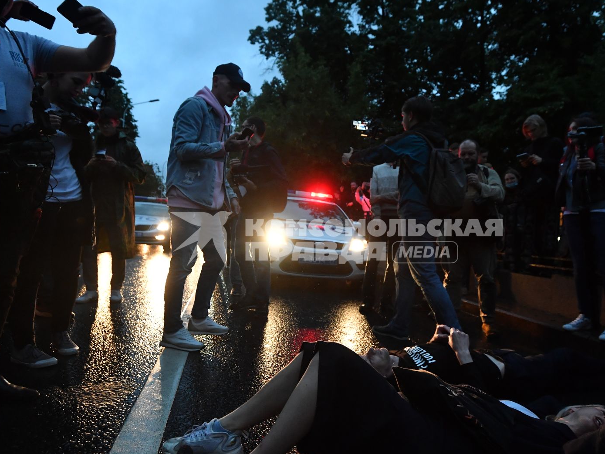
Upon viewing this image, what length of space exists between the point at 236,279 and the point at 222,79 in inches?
133

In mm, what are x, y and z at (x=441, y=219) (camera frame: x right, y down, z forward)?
(1300, -71, 5399)

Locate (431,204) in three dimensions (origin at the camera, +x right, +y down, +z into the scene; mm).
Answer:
(1144, -194, 5125)

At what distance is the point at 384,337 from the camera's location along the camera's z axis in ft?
17.8

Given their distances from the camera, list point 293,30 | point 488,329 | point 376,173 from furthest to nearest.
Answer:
point 293,30 → point 376,173 → point 488,329

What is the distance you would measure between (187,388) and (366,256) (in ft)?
16.7

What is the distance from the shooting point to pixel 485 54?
21.3 metres

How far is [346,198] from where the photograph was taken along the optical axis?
1701 cm

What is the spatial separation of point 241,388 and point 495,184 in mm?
4089

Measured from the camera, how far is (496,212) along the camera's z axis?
637 cm

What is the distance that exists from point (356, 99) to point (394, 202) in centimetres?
2172

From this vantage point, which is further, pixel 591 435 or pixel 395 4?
pixel 395 4

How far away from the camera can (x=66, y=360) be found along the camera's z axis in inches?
160

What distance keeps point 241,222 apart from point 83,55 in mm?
3669

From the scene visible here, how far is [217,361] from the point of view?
4192 millimetres

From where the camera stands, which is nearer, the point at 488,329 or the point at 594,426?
the point at 594,426

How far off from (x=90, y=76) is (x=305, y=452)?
9.60 ft

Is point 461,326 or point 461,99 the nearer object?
point 461,326

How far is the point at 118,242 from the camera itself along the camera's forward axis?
6922 millimetres

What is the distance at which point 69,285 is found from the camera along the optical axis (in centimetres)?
436

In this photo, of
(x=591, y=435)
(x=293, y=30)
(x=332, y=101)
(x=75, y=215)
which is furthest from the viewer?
(x=293, y=30)

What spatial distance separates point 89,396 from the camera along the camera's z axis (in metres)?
3.28

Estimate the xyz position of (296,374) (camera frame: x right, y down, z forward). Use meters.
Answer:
(-0.02, 0.59, 2.35)
